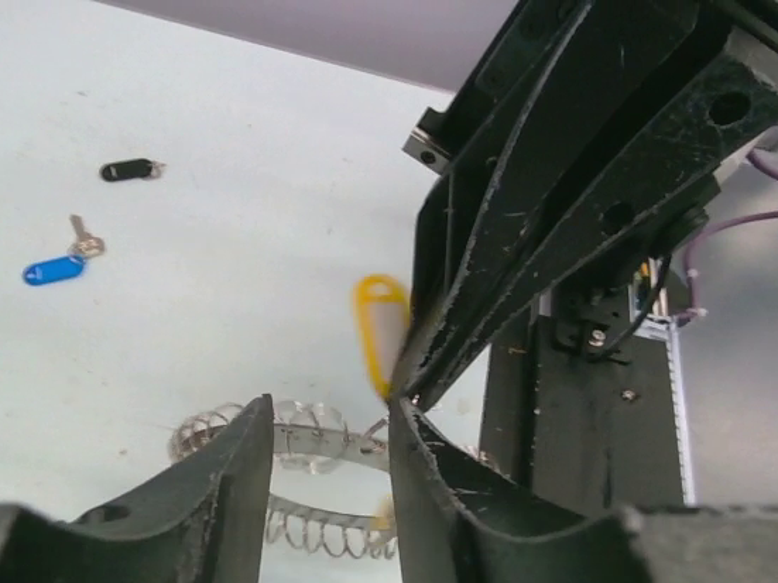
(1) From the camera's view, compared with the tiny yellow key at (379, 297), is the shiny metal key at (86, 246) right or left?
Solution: left
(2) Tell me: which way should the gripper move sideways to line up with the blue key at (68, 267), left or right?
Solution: left
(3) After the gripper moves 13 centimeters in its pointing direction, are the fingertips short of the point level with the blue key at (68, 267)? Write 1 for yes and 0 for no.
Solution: 1
